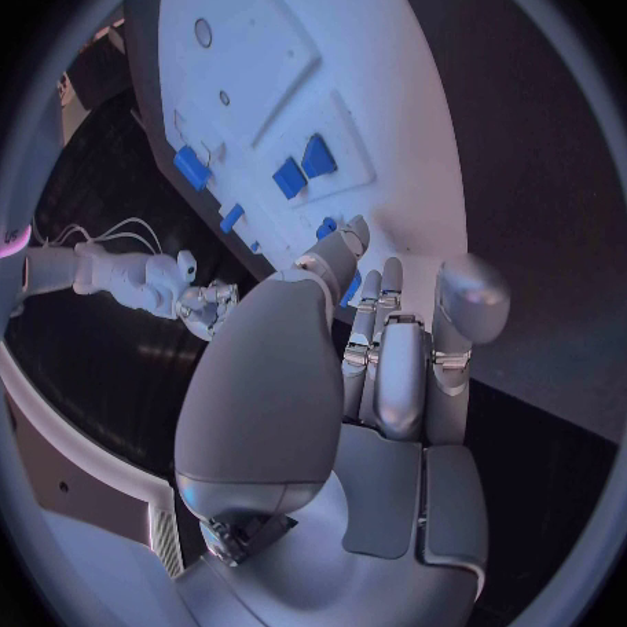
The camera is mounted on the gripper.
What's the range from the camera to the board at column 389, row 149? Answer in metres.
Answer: It's 0.086m away.
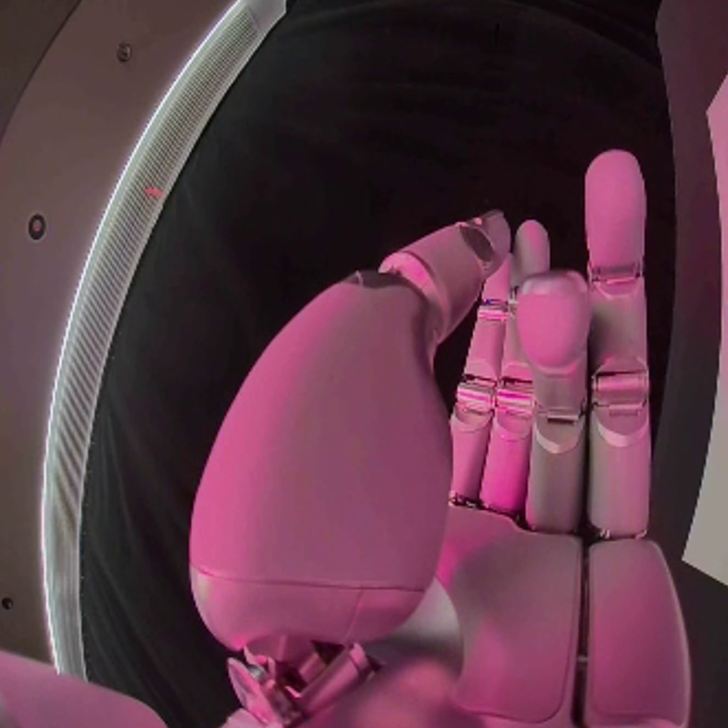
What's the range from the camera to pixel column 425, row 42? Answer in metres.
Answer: It's 0.678m away.
